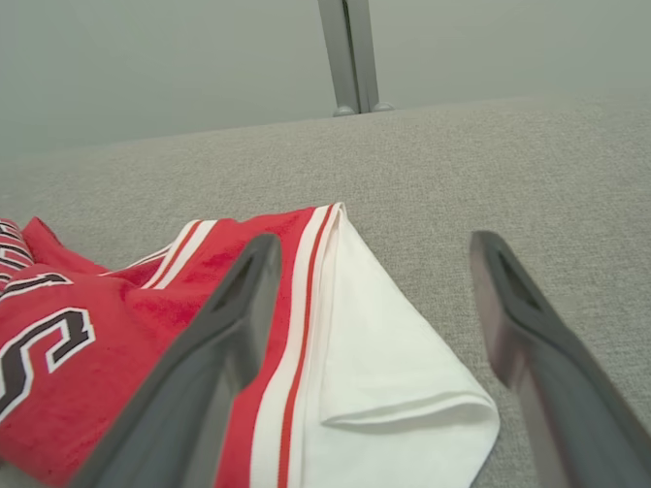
Q: How far does point (179, 244) lie from the point of view of this shot in centimetres? Just the number.
A: 28.3
Q: How far back from the lens is point (542, 369) in centimetres? Just the number.
A: 7.4
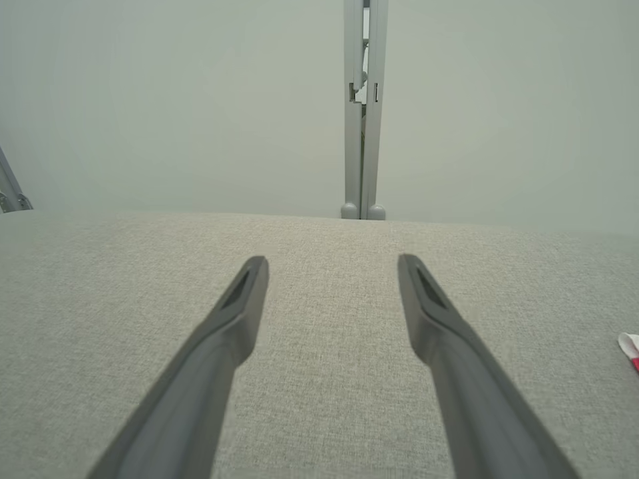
Q: How far does point (516, 432) lie from the point of view of this shot in centimetres? Just the number.
A: 5.6
Q: How far back from the lens is point (451, 332) in centimetres? Just the number.
A: 7.8
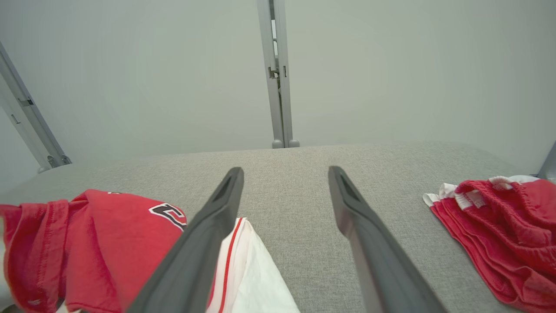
Q: How far does point (429, 73) lie from the point of view of this shot in centimetres? Just the number.
A: 67.6
Q: How far back from the lens is point (93, 104) in centimetres? Just the number.
A: 82.3
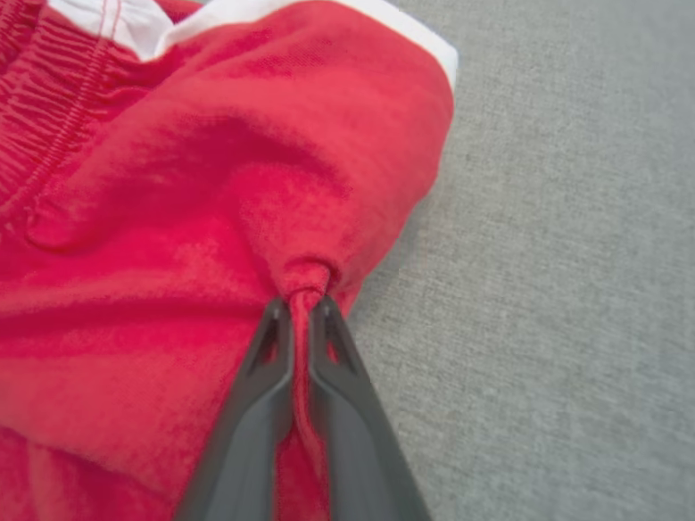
Q: How far does point (494, 214) lie from the point of view of this shot in centimetres? Just the number.
A: 15.8
Q: How far back from the lens is point (427, 256) in centimetres? Just the number.
A: 14.6
